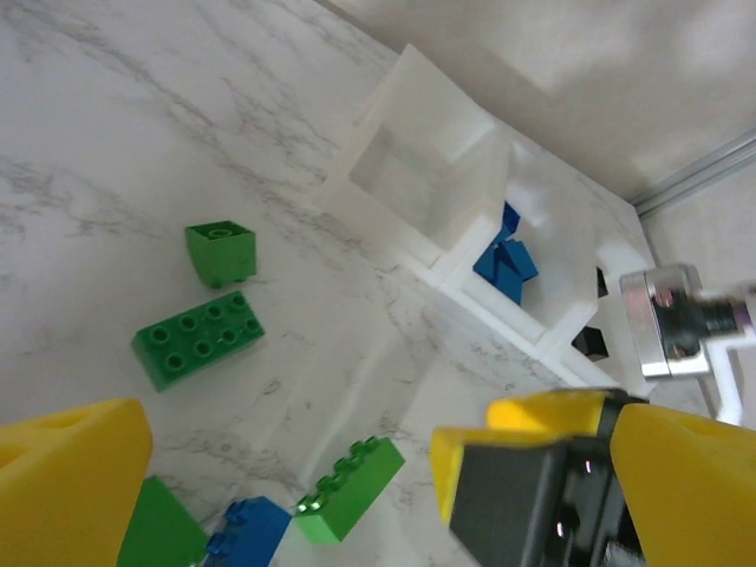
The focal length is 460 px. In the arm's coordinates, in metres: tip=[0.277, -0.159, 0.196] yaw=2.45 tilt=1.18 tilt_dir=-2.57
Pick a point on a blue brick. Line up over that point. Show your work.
Blue brick: pixel (248, 532)
Spot straight below the gripper: (174, 498)
Gap right in the picture ≈ 0.037 m
Gap up in the picture ≈ -0.011 m
Picture right, in the arm's axes = (cos(yaw), sin(yaw)) = (cos(2.45), sin(2.45)) = (-0.770, 0.638)
Picture up, in the arm's axes = (-sin(yaw), cos(yaw)) = (-0.638, -0.770)
Move = gap right × picture right + gap up × picture up = 0.037 × (-0.770, 0.638) + (-0.011) × (-0.638, -0.770) = (-0.021, 0.032) m
Goal = tip + move = (0.277, -0.159) + (-0.021, 0.032) = (0.256, -0.127) m
Distance to move = √((-0.021)² + 0.032²) = 0.038 m
Lined up to begin with (within 0.02 m)? 0.038 ≥ 0.02, so no
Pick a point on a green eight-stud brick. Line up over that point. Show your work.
Green eight-stud brick: pixel (197, 339)
Spot straight below the gripper: (174, 498)
Gap right in the picture ≈ -0.004 m
Gap up in the picture ≈ 0.080 m
Picture right, in the arm's axes = (cos(yaw), sin(yaw)) = (cos(2.45), sin(2.45)) = (-0.770, 0.638)
Picture up, in the arm's axes = (-sin(yaw), cos(yaw)) = (-0.638, -0.770)
Move = gap right × picture right + gap up × picture up = -0.004 × (-0.770, 0.638) + 0.080 × (-0.638, -0.770) = (-0.048, -0.064) m
Goal = tip + move = (0.277, -0.159) + (-0.048, -0.064) = (0.229, -0.223) m
Distance to move = √((-0.048)² + (-0.064)²) = 0.080 m
Lined up to begin with (within 0.02 m)? 0.080 ≥ 0.02, so no
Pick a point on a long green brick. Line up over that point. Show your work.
Long green brick: pixel (349, 487)
Spot straight below the gripper: (174, 498)
Gap right in the picture ≈ 0.089 m
Gap up in the picture ≈ 0.013 m
Picture right, in the arm's axes = (cos(yaw), sin(yaw)) = (cos(2.45), sin(2.45)) = (-0.770, 0.638)
Picture up, in the arm's axes = (-sin(yaw), cos(yaw)) = (-0.638, -0.770)
Move = gap right × picture right + gap up × picture up = 0.089 × (-0.770, 0.638) + 0.013 × (-0.638, -0.770) = (-0.077, 0.047) m
Goal = tip + move = (0.277, -0.159) + (-0.077, 0.047) = (0.200, -0.112) m
Distance to move = √((-0.077)² + 0.047²) = 0.090 m
Lined up to begin with (within 0.02 m)? 0.090 ≥ 0.02, so no
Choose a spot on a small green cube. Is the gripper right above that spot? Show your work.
Small green cube: pixel (221, 252)
Spot straight below the gripper: (174, 498)
Gap right in the picture ≈ -0.004 m
Gap up in the picture ≈ 0.133 m
Picture right, in the arm's axes = (cos(yaw), sin(yaw)) = (cos(2.45), sin(2.45)) = (-0.770, 0.638)
Picture up, in the arm's axes = (-sin(yaw), cos(yaw)) = (-0.638, -0.770)
Move = gap right × picture right + gap up × picture up = -0.004 × (-0.770, 0.638) + 0.133 × (-0.638, -0.770) = (-0.082, -0.105) m
Goal = tip + move = (0.277, -0.159) + (-0.082, -0.105) = (0.195, -0.264) m
Distance to move = √((-0.082)² + (-0.105)²) = 0.133 m
Lined up (within 0.02 m)? 0.133 ≥ 0.02, so no
